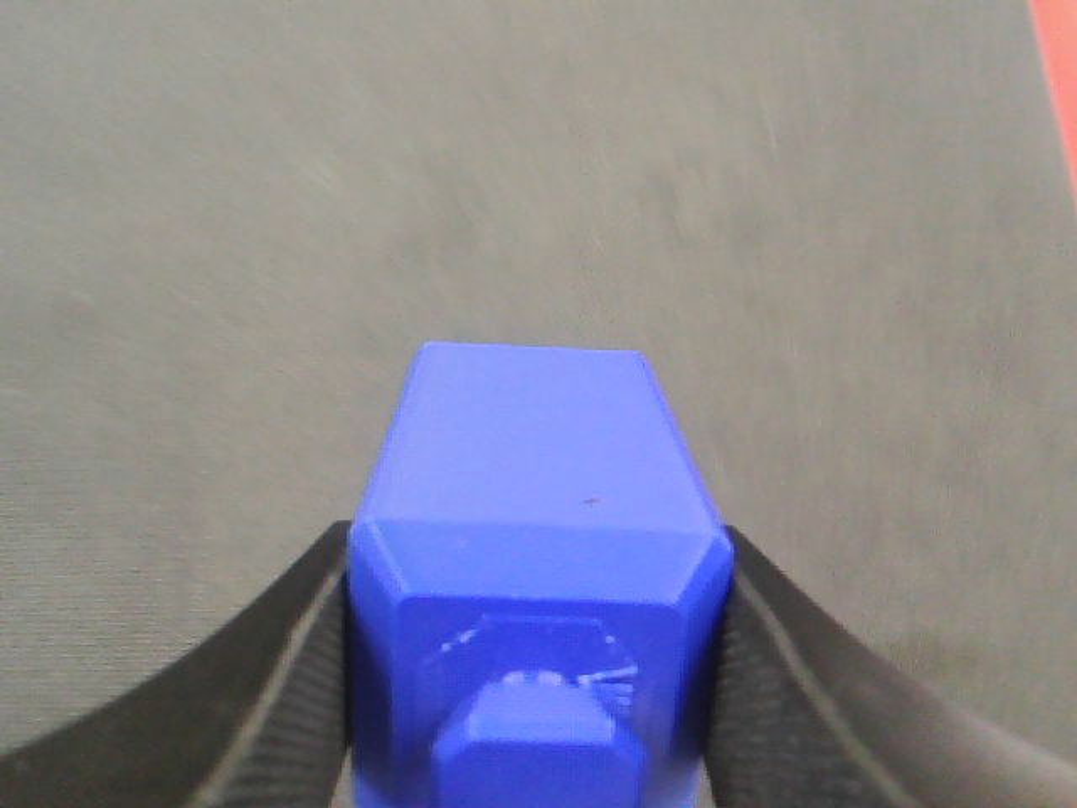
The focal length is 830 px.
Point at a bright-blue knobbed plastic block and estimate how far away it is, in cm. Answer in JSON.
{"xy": [541, 554], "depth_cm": 9.8}
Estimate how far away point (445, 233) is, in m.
0.41
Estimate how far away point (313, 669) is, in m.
0.09
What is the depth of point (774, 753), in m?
0.08
